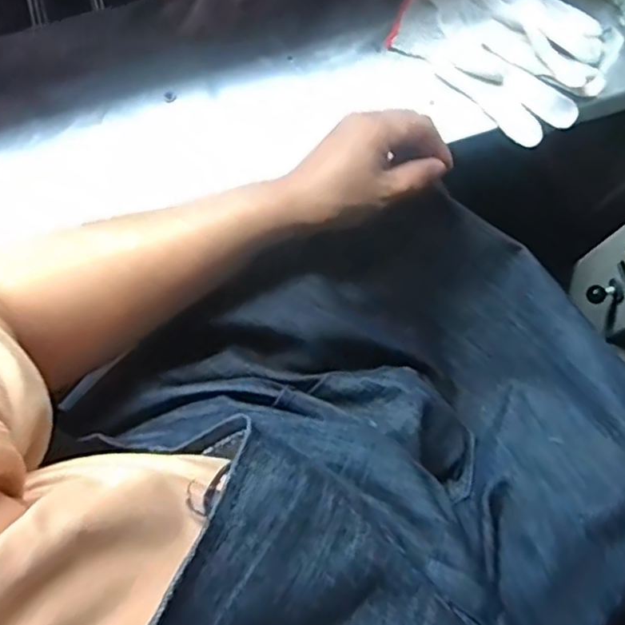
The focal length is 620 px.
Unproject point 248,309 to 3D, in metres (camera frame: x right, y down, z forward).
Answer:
(-0.044, -0.003, 0.451)

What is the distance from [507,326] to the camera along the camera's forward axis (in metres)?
0.496

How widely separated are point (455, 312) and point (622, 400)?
14.0 centimetres

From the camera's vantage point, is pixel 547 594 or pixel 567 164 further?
pixel 567 164

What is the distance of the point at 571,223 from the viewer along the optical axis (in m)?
0.801

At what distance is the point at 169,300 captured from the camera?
422 millimetres

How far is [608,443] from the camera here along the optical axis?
0.443m

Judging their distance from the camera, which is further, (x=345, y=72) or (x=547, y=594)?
(x=345, y=72)

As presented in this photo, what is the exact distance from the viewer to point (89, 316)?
0.391 metres

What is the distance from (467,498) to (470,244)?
197 mm

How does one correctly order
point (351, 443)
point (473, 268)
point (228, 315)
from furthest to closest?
point (473, 268) > point (228, 315) > point (351, 443)

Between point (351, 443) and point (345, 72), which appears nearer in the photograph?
point (351, 443)

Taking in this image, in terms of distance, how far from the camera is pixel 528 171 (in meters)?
0.790

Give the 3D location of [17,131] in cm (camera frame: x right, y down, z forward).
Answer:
(-25.9, -16.1, 55.6)

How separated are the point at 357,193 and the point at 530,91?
0.219 m

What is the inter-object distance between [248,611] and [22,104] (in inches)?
20.09

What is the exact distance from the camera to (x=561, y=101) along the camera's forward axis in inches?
20.12

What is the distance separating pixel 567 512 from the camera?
1.393 feet

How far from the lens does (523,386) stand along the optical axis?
49.6 centimetres

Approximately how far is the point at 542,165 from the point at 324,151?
0.466 meters

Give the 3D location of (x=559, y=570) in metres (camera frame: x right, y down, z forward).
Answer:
(0.163, 0.168, 0.419)

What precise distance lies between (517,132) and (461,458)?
10.89 inches

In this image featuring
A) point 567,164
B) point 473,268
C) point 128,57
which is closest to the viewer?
point 473,268
